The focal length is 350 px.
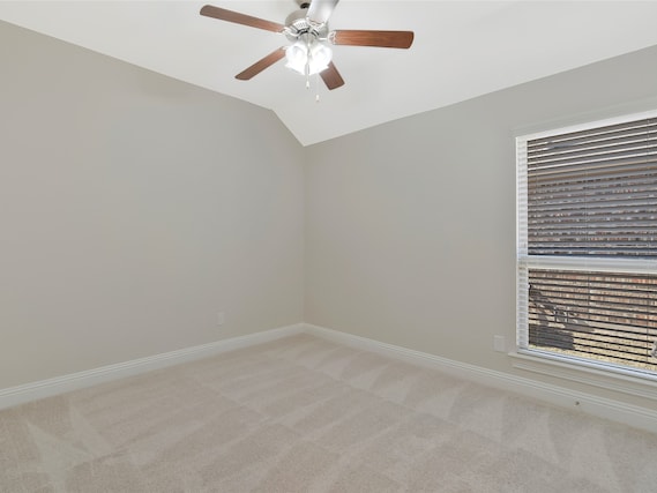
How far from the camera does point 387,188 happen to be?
346 centimetres

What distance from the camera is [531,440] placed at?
2.05m

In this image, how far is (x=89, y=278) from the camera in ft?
8.67

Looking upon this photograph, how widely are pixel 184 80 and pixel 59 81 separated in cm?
99

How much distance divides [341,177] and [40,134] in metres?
2.65

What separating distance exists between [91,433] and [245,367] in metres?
1.27

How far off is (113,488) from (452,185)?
3.01m

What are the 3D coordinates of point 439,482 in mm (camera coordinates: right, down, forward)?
(531, 1137, 1701)

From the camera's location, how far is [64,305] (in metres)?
2.52

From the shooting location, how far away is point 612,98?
2.28m

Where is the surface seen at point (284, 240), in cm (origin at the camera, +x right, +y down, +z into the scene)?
(-53, -7, 409)

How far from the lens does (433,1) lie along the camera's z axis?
2180 millimetres

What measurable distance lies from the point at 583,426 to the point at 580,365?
1.28ft

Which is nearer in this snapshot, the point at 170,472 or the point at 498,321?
the point at 170,472

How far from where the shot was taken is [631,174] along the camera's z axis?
2.25m

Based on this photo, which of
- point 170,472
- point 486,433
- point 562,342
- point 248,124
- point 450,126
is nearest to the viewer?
point 170,472

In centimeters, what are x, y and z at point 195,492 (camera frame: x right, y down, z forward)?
(-62, 114, 159)

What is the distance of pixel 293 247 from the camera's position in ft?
13.8

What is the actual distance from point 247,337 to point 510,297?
253 centimetres

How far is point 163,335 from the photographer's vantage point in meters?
3.07

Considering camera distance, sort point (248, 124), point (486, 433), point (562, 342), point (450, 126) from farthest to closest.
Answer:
1. point (248, 124)
2. point (450, 126)
3. point (562, 342)
4. point (486, 433)

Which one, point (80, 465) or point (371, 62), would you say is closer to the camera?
point (80, 465)

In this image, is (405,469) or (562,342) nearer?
(405,469)
